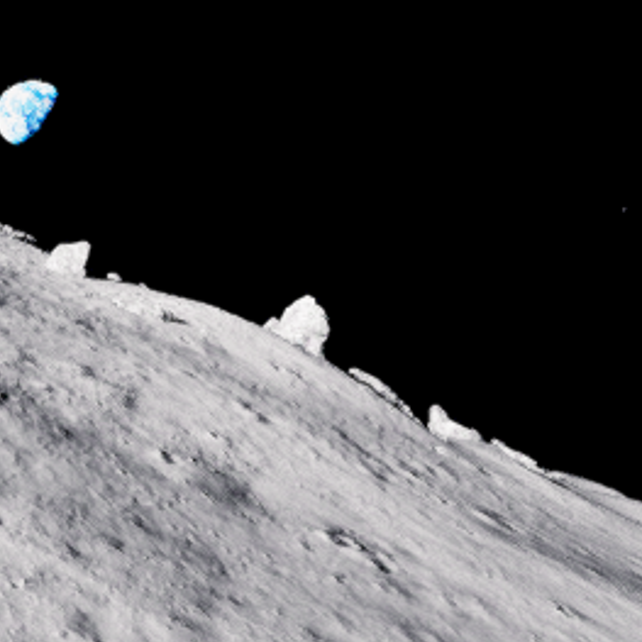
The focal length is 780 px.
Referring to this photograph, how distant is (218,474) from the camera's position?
1895cm

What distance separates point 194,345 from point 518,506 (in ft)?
53.9

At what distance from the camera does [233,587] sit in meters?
12.9

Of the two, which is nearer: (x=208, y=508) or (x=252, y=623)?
(x=252, y=623)

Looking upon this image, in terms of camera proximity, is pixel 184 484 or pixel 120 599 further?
pixel 184 484

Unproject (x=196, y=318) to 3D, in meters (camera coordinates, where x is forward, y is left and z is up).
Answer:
(42.48, 6.76, -0.01)

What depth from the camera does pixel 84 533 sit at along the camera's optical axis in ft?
42.2

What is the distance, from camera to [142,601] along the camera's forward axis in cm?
1128

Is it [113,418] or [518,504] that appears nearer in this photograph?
[113,418]

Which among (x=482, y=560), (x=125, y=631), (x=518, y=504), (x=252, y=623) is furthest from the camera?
(x=518, y=504)

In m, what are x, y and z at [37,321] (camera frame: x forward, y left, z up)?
(29.62, 10.74, -0.10)

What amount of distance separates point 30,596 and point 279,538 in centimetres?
655

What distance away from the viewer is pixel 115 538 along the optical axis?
1312 cm

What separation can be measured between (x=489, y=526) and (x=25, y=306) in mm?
20091

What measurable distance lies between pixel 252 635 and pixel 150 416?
37.3 feet

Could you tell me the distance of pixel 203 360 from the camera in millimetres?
34952

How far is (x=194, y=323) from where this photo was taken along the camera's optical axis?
41.4 metres

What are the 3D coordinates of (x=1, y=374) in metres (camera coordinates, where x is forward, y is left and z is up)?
(20.44, 8.38, -1.48)

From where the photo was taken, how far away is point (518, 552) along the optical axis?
22.8 m

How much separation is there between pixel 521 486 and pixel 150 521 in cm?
2783

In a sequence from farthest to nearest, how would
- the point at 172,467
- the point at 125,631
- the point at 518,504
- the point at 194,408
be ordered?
the point at 518,504 → the point at 194,408 → the point at 172,467 → the point at 125,631

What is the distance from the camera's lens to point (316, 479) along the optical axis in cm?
2218

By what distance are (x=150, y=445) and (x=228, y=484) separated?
91.1 inches
